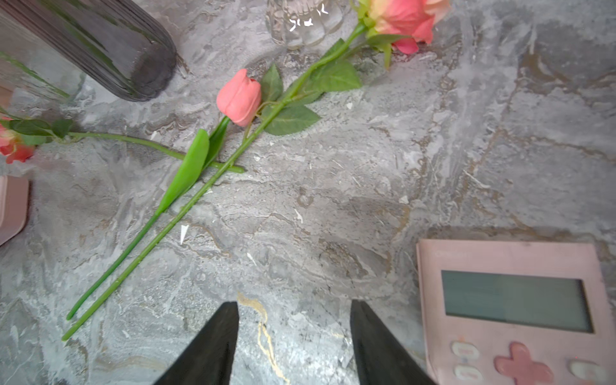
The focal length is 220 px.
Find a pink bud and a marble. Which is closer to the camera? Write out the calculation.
Pink bud: pixel (238, 100), depth ≈ 19.5 cm
Marble: pixel (469, 147), depth ≈ 15.2 cm
Depths: 15.2 < 19.5
Closer: marble
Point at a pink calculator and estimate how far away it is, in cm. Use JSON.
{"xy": [518, 322], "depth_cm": 11.4}
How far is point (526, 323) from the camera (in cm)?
11.3
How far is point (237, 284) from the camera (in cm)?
19.2
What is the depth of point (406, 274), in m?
0.149
